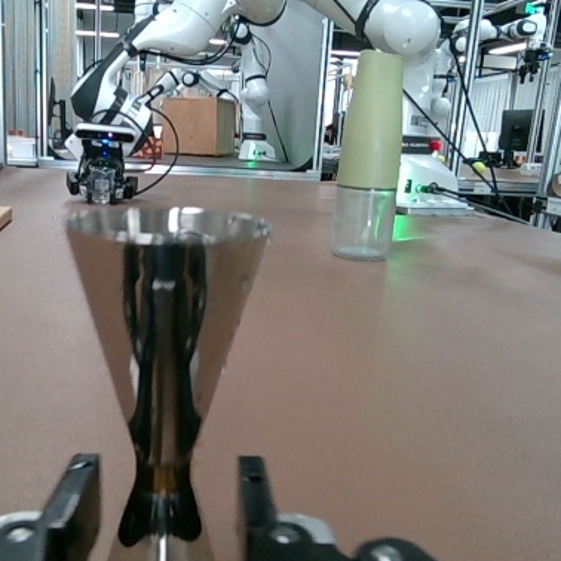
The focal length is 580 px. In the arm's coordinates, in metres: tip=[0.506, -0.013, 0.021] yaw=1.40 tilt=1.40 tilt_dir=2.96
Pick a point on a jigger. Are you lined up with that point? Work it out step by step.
Jigger: at (166, 273)
Going straight down, the gripper lands at: (168, 486)
Error right in the picture: about 0.001 m
Error up in the picture: about -0.036 m (measured in the arm's xy plane; from this camera angle, the point appears above the landing spot)
Picture right, in the arm's axes = (cos(yaw), sin(yaw)) = (cos(1.40), sin(1.40)) = (0.170, 0.985)
Picture up, in the arm's axes = (-sin(yaw), cos(yaw)) = (-0.985, 0.170)
Move = error right * picture right + error up * picture up = 0.001 * (0.170, 0.985) + (-0.036) * (-0.985, 0.170) = (0.036, -0.005) m
New position = tip + move = (0.506, -0.013) + (0.036, -0.005) = (0.542, -0.018) m
Length of the move = sqrt(0.036^2 + (-0.005)^2) = 0.036 m
Lined up (within 0.02 m)? 0.036 >= 0.02, so no
